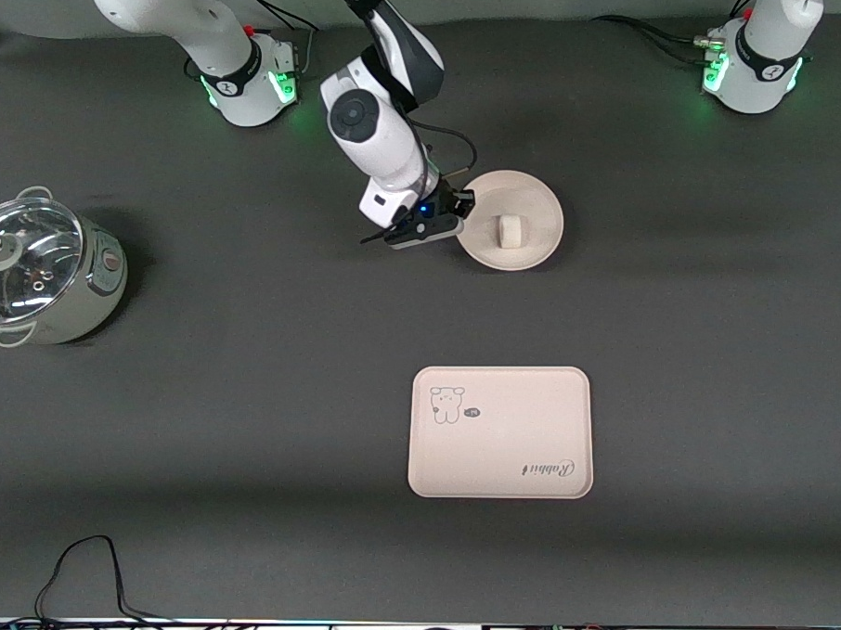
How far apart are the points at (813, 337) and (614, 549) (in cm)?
50.3
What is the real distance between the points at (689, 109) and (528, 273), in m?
0.490
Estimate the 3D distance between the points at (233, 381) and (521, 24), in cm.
94.2
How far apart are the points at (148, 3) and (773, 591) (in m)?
1.320
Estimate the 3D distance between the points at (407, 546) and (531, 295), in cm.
47.5
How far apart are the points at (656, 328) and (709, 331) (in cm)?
9.2
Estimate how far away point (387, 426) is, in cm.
103.9
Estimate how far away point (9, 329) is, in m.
1.011
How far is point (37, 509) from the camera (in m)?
1.017
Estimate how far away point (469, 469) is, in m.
1.005
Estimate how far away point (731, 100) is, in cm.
121.7
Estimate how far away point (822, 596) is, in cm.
92.0
